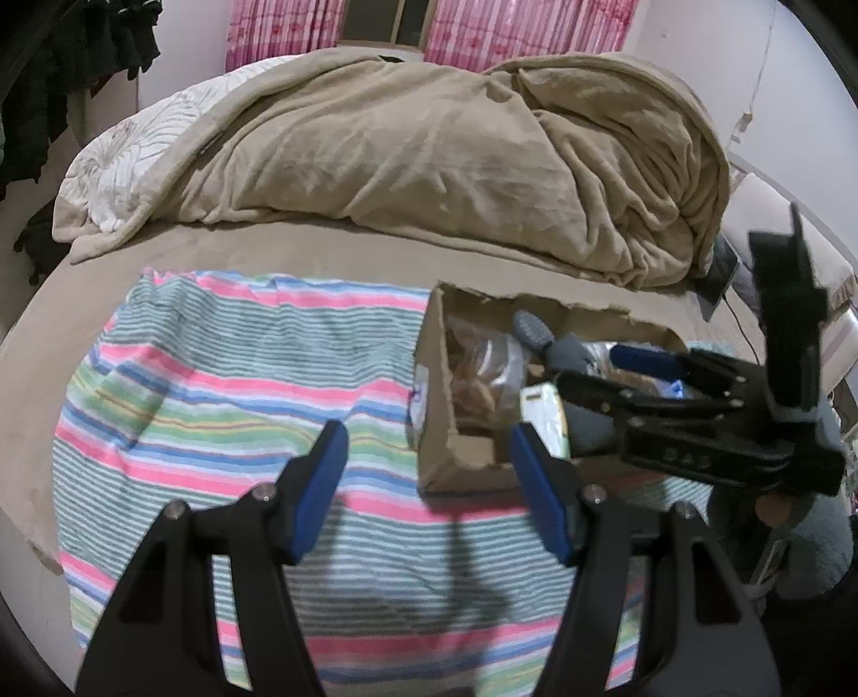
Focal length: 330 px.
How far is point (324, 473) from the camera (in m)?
0.095
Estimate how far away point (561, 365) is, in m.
0.219
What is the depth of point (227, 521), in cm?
6.7
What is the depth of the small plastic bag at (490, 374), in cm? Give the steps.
Physical size ≈ 6.7 cm
Opposite edges: (487, 327), (494, 428)
Size in the image = sqrt((494 - 487)^2 + (428 - 327)^2) = 101 px
Depth = focal length * physical size / size in the image = 330 * 6.7 / 101 = 21.9 cm
